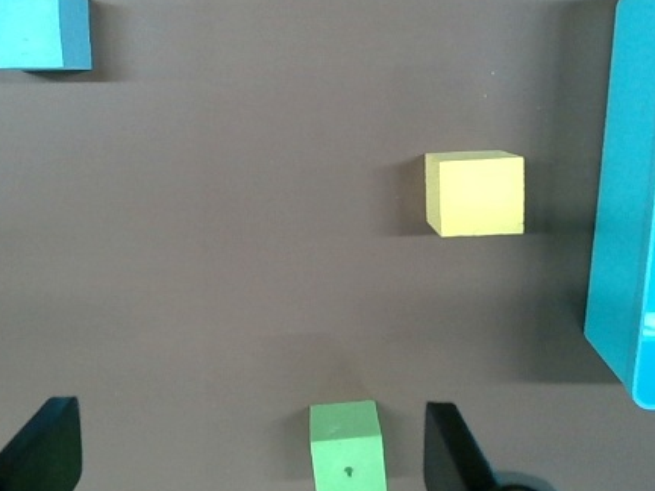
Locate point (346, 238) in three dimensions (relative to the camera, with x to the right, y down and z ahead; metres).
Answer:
(0.016, -0.007, 0.520)

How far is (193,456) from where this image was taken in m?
0.572

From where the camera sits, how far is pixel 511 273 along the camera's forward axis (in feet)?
1.744

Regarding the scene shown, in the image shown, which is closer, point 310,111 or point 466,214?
point 466,214

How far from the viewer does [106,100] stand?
1.586 ft

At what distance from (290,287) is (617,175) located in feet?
0.939

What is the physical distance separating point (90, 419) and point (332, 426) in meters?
0.233

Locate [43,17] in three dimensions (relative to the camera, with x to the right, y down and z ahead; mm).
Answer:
(-209, -168, 408)

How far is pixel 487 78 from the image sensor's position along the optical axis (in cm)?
48.7

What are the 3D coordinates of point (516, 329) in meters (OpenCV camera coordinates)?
(0.170, 0.075, 0.546)

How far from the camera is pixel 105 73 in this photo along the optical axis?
47.8cm

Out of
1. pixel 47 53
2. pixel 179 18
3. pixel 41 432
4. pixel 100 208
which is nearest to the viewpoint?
pixel 41 432

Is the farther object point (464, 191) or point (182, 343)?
point (182, 343)

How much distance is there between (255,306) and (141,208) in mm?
134

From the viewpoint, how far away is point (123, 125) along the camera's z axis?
1.604ft

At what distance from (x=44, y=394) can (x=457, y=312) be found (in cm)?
39.3

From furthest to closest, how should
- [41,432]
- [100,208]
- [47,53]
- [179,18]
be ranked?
[100,208] > [179,18] > [47,53] > [41,432]

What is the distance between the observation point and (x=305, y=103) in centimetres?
48.9

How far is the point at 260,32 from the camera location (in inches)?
18.61

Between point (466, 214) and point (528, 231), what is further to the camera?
point (528, 231)

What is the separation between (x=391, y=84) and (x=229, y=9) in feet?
0.486

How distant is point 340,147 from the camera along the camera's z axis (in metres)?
0.499

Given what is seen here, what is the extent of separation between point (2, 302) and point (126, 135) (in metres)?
0.198
